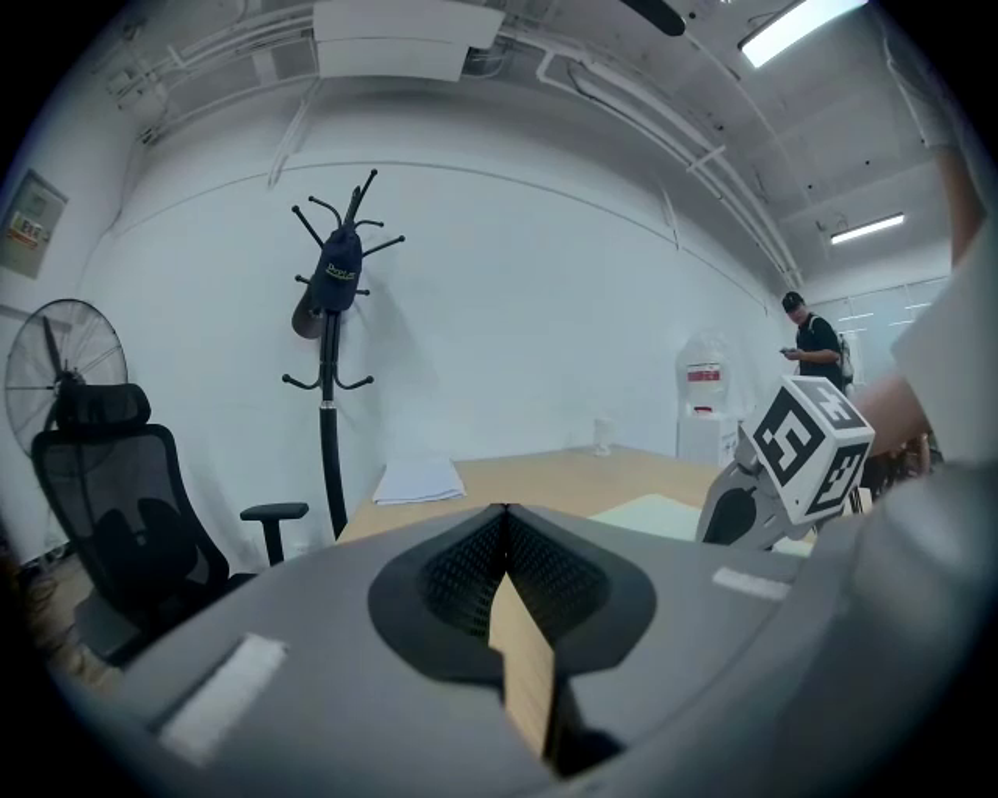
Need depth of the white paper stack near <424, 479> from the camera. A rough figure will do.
59 centimeters
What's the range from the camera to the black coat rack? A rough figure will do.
53 centimeters
